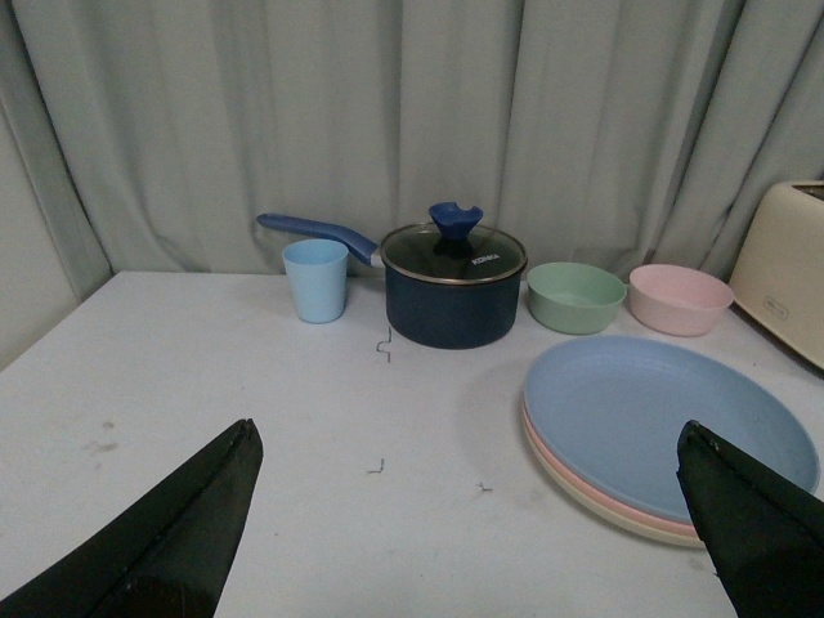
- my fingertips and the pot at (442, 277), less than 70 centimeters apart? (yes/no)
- yes
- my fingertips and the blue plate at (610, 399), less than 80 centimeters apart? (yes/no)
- yes
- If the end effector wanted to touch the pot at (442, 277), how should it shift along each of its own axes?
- right: 2.4 centimeters, down: 16.3 centimeters, forward: 40.7 centimeters
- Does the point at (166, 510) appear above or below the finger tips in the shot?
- below
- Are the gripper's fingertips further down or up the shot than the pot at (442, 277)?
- down
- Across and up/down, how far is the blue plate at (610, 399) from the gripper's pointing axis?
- right: 18.3 centimeters, down: 24.6 centimeters
